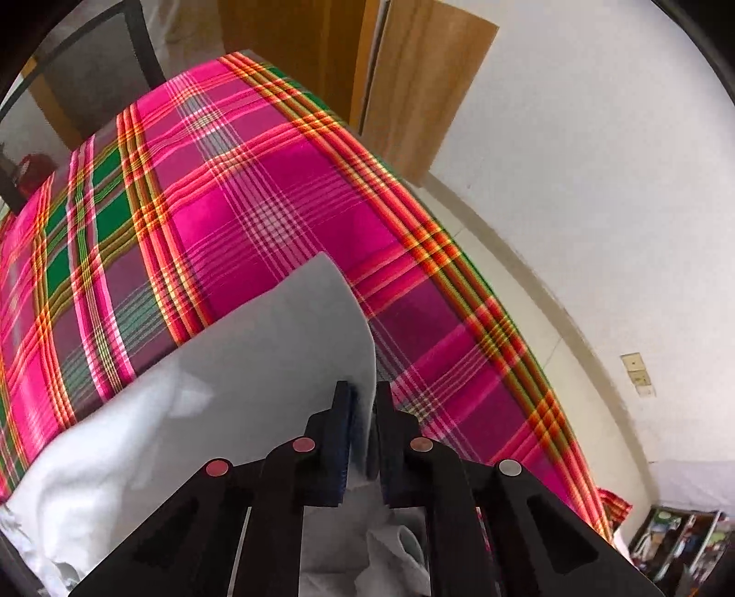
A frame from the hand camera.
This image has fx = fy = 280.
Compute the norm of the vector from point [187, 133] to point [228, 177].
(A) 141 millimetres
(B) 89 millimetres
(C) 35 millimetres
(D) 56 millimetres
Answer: (B) 89 millimetres
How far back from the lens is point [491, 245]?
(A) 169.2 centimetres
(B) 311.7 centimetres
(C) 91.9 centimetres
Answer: (C) 91.9 centimetres
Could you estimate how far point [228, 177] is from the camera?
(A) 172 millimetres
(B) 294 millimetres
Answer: (A) 172 millimetres
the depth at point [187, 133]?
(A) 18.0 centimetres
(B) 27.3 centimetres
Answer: (A) 18.0 centimetres
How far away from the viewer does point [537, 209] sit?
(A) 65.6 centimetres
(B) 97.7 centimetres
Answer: (A) 65.6 centimetres
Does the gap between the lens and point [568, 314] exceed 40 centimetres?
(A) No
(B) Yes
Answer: (B) Yes
